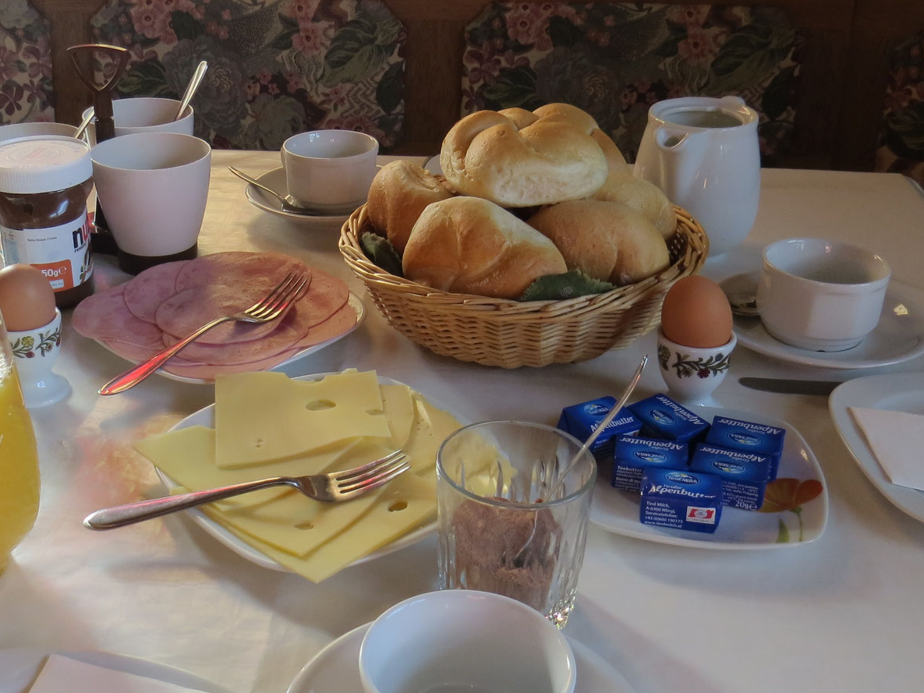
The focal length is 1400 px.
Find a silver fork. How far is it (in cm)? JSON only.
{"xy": [301, 484], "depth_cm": 73.4}
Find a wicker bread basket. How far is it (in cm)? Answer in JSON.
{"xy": [521, 319], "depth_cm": 82.5}
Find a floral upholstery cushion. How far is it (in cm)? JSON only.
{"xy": [633, 62], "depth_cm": 179.5}
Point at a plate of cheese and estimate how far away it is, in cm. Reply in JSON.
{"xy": [306, 447], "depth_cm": 76.8}
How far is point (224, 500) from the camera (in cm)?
73.2
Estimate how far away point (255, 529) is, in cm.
71.0
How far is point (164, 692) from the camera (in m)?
0.61
